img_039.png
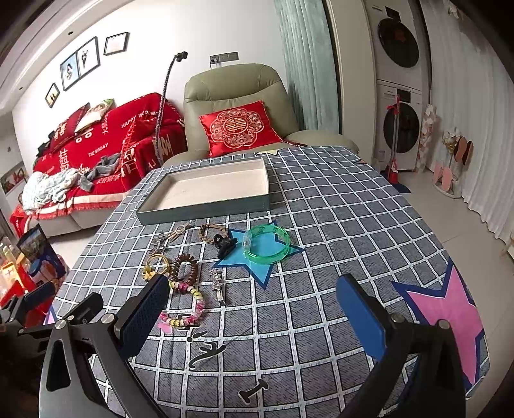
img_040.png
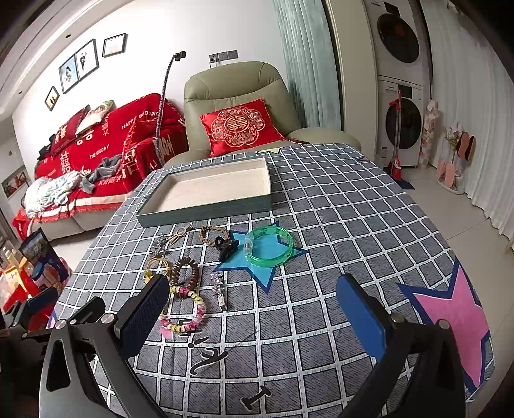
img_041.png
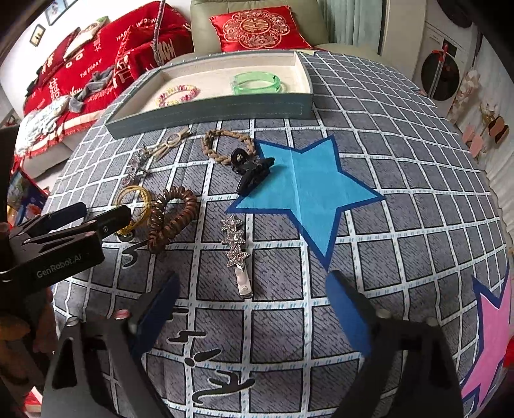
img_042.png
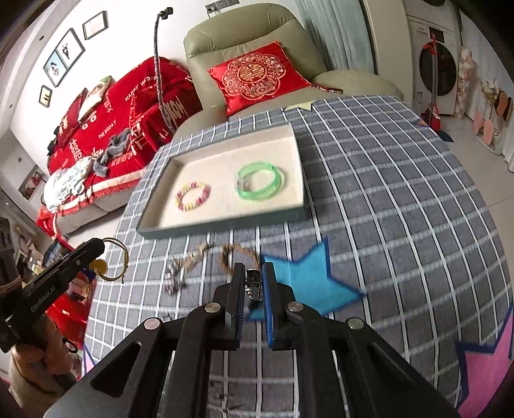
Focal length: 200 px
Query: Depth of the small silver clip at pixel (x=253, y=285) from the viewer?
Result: 5.0 inches.
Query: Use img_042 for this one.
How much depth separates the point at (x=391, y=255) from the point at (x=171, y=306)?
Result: 2.4 inches.
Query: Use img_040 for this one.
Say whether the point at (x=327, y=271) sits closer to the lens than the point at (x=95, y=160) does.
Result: Yes.
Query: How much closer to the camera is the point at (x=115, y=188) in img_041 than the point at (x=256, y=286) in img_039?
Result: 2.4 inches.
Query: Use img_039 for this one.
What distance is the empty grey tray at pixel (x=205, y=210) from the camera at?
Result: 14.7 inches.
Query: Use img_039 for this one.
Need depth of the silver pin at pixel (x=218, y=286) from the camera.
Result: 10.0 inches.
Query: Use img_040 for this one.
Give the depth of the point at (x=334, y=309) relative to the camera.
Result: 7.8 inches.
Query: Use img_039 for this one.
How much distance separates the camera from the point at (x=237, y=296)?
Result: 9.5 inches.
